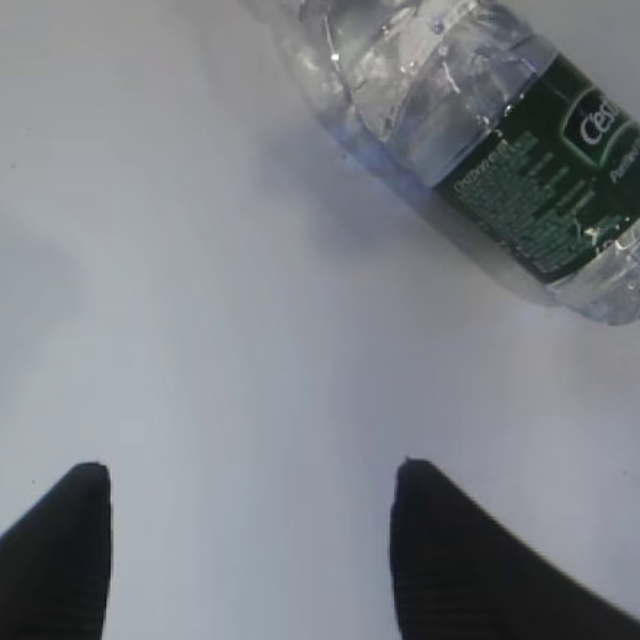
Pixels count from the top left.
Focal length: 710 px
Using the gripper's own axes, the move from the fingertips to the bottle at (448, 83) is 6.6 cm right, 6.2 cm up and 14.8 cm forward.
